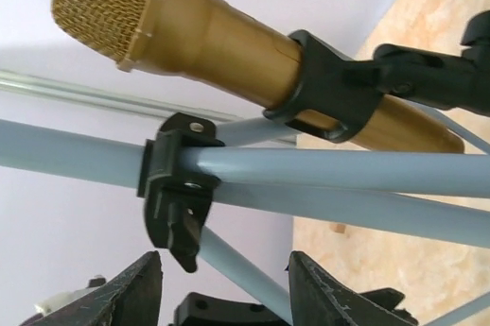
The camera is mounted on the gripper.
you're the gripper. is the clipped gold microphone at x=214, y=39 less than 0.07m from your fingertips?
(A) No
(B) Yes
A
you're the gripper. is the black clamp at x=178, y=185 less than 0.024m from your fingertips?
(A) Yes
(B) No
B
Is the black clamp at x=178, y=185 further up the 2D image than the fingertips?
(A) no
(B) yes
B
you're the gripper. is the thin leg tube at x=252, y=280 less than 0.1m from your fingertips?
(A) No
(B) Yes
B
